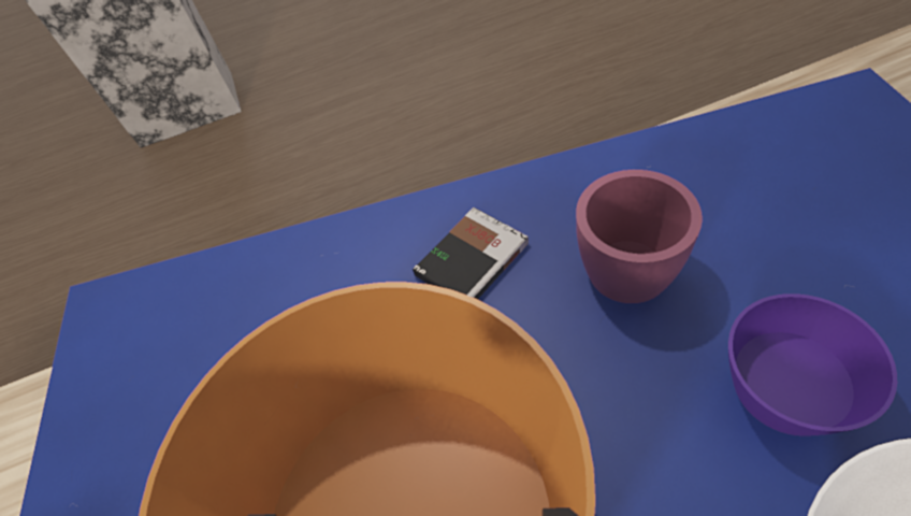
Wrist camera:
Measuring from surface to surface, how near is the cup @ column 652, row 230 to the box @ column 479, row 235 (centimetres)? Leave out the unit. 3.2
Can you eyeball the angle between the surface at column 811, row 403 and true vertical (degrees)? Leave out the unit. 90
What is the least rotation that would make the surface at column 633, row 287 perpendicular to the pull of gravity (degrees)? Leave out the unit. 81
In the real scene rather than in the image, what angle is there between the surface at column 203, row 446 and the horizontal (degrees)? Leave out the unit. 86
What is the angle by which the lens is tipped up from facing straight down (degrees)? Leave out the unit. 37
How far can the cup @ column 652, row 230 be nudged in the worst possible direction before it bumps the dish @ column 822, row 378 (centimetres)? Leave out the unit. 3.2
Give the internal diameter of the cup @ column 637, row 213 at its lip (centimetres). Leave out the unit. 4.7
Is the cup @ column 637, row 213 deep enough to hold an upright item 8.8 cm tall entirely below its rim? No
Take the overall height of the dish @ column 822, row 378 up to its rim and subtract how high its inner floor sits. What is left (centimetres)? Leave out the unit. 2.1
